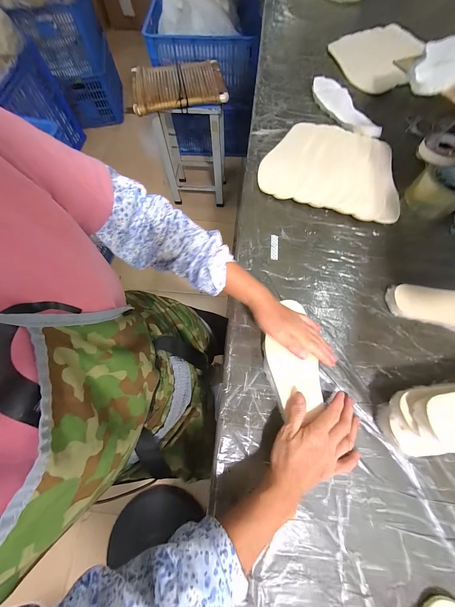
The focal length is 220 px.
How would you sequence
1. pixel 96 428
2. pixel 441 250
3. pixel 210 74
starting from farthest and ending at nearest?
pixel 210 74, pixel 441 250, pixel 96 428

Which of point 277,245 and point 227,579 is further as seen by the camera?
point 277,245

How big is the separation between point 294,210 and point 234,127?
50.40 inches

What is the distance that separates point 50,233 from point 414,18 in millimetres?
1725

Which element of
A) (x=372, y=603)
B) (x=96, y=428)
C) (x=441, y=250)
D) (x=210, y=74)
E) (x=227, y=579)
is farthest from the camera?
(x=210, y=74)

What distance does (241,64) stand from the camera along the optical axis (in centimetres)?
110.5

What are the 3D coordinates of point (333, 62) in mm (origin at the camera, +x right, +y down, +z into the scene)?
(317, -723, 673)

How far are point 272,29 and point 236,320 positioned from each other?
0.990 m

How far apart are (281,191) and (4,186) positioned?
462mm

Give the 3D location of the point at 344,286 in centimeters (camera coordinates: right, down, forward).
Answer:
(22.6, -3.4, 43.3)

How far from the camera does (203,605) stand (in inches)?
7.96

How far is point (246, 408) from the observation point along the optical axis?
1.159 ft

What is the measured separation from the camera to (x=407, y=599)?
0.281 metres

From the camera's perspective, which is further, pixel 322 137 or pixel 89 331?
pixel 322 137

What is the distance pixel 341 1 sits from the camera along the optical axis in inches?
30.93

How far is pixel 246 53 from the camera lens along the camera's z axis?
1.059 meters

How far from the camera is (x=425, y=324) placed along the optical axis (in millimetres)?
412

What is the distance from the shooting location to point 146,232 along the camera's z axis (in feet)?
0.951

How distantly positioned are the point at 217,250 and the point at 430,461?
440mm

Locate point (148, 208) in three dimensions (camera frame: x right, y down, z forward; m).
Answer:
(-0.098, -0.117, 0.278)

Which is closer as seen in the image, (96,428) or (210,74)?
(96,428)

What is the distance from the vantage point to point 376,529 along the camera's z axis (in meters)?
0.306

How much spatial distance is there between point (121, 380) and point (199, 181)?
164.3 centimetres
